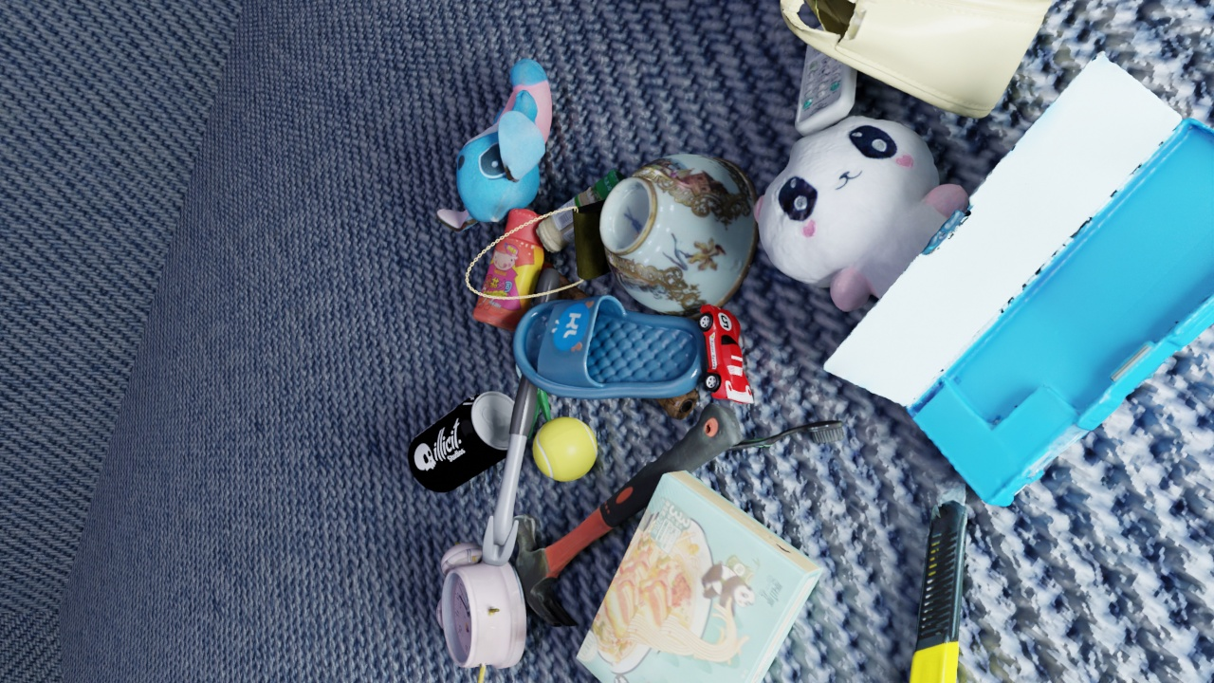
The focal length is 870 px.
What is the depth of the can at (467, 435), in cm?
101.6
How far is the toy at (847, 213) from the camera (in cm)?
62.5
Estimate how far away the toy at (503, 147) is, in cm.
102.7
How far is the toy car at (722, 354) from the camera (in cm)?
75.5
